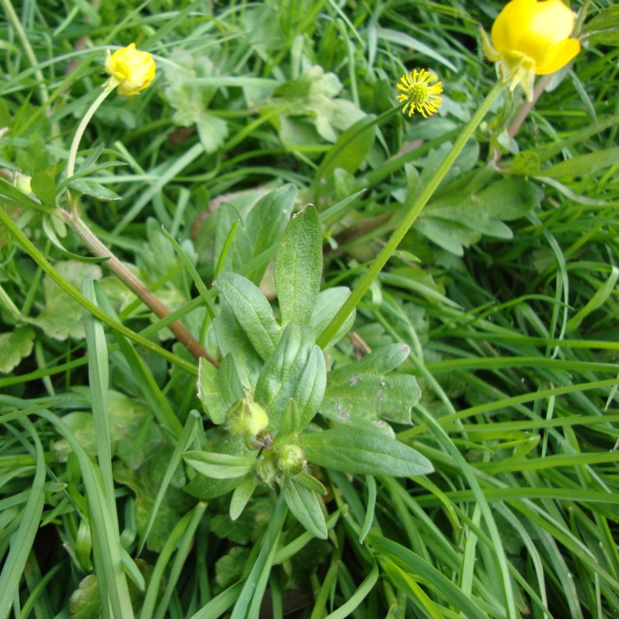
**Question:** What distance is the surface at (543,16) from the camera at (millimeters)? Use a full sentence.
**Answer:** The range from the camera to the surface at (543,16) is 146mm.

**Question:** What's the distance to the rosette of leaves near (295,391) from the camera position (millimeters)? Use a full sentence.
**Answer:** The camera sees the rosette of leaves near (295,391) at a depth of 158mm.

**Question:** Does the surface at (243,529) fall at a range of less than 300mm from the camera? Reply YES or NO.
**Answer:** YES.

**Question:** How far does the surface at (488,474) lie from the point of view of this shot (millimeters)? Use a full sentence.
**Answer:** In camera coordinates, the surface at (488,474) has a depth of 194mm.

**Question:** What is the depth value of the surface at (510,66) (millimeters)? Use a full sentence.
**Answer:** In this image, the depth of the surface at (510,66) is roughly 152mm.

**Question:** How far are the rosette of leaves near (295,391) and the surface at (543,16) from each other (millimeters)? Use a full sentence.
**Answer:** In the real scene, the rosette of leaves near (295,391) and the surface at (543,16) are separated by 86mm, point to point.

